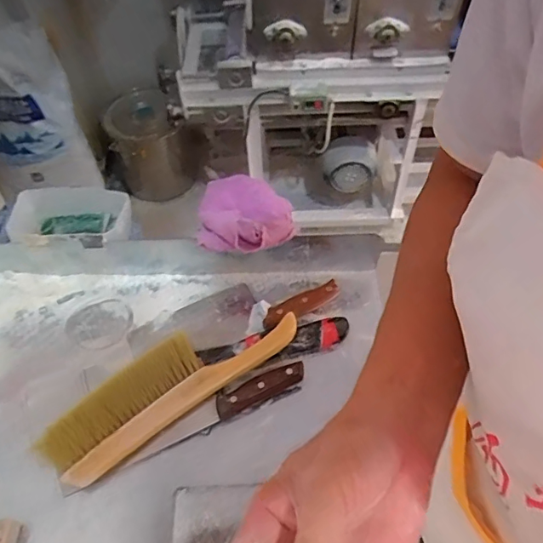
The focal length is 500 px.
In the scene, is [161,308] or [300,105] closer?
[161,308]

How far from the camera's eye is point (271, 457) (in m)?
0.62

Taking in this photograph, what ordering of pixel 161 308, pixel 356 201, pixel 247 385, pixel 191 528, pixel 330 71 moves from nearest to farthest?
1. pixel 191 528
2. pixel 247 385
3. pixel 161 308
4. pixel 330 71
5. pixel 356 201

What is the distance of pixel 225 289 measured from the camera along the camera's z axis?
2.578ft

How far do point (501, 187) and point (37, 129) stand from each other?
1840mm

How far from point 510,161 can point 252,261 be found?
602 mm

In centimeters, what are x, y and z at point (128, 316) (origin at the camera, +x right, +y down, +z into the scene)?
(-21.6, 6.7, 76.1)

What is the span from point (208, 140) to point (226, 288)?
1707 mm

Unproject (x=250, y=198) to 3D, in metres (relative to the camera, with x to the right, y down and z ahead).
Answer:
(-0.031, -0.109, 0.752)

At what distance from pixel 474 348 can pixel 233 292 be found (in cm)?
50.4

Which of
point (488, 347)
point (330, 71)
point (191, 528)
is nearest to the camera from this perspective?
point (488, 347)

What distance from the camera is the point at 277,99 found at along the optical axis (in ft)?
4.83

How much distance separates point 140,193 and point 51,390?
5.475 ft

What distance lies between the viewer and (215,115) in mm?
1539

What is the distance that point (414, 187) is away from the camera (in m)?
1.84

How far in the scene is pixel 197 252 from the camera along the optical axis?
81.5 centimetres

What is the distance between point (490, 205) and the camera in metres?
0.25

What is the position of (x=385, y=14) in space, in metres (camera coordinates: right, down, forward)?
(0.292, -0.661, 1.293)

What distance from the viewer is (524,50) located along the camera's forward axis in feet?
0.85

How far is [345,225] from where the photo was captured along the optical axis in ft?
6.67

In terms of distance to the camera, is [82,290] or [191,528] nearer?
[191,528]

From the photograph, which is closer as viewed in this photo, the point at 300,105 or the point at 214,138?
the point at 300,105

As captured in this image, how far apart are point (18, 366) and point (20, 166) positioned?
1.32 m
